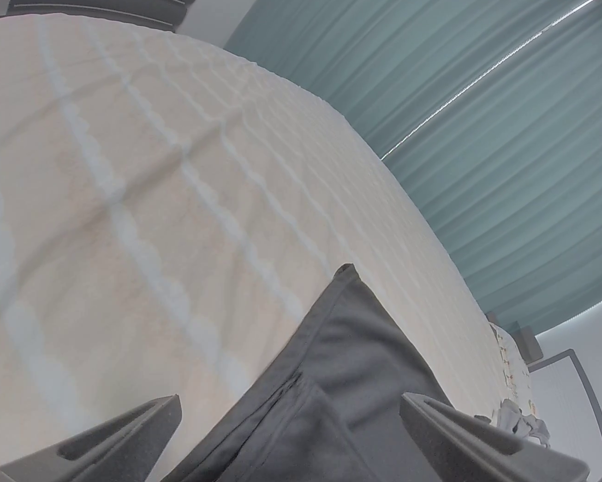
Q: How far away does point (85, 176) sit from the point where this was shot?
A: 123 mm
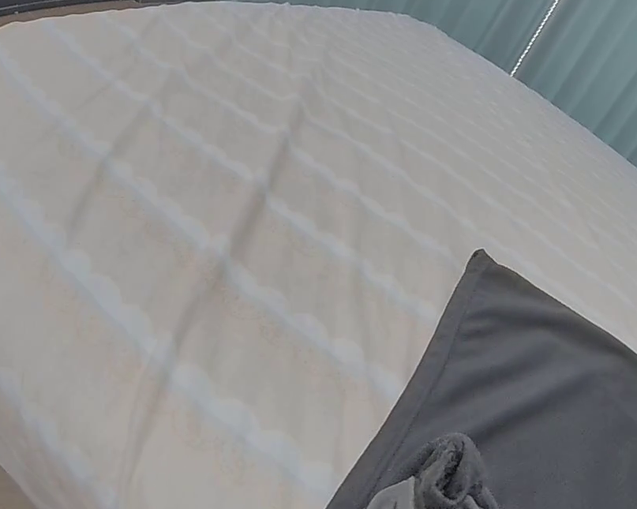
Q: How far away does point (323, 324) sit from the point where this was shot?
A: 265 mm
